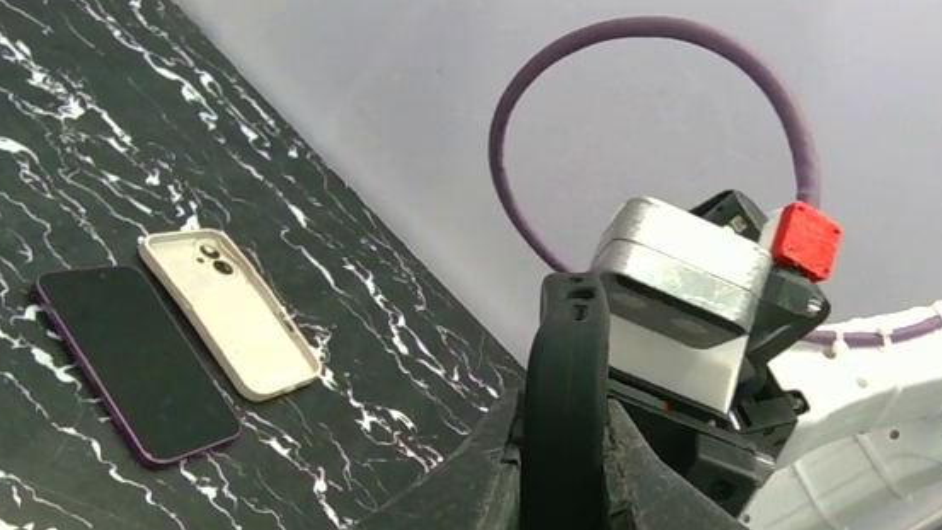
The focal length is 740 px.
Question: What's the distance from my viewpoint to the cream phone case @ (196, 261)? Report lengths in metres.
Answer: 0.562 metres

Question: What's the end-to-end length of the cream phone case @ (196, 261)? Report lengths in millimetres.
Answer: 153 millimetres

